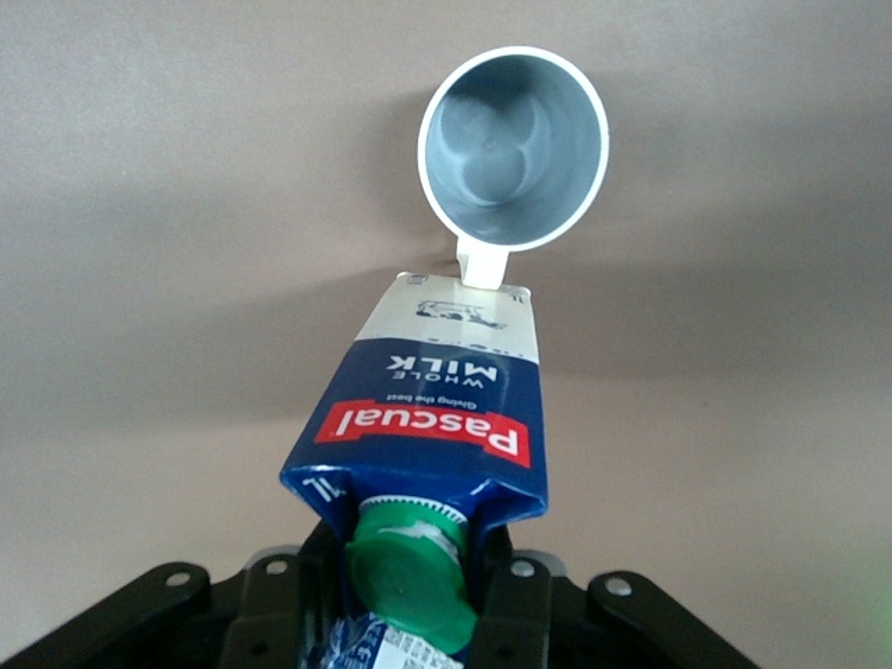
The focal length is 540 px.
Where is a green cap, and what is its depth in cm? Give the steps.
Location: (407, 547)
Opposite edges: (399, 497), (417, 634)
Size in pixels = √((417 - 399)² + (634 - 497)²) = 138 px
True size ≈ 3.3 cm
Distance from the camera = focal length · true size / size in pixels = 540 · 3.3 / 138 = 12.9 cm
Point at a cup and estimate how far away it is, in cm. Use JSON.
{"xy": [512, 138], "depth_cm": 30.0}
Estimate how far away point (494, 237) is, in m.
0.242
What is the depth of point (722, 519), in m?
0.431
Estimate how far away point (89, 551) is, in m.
0.426
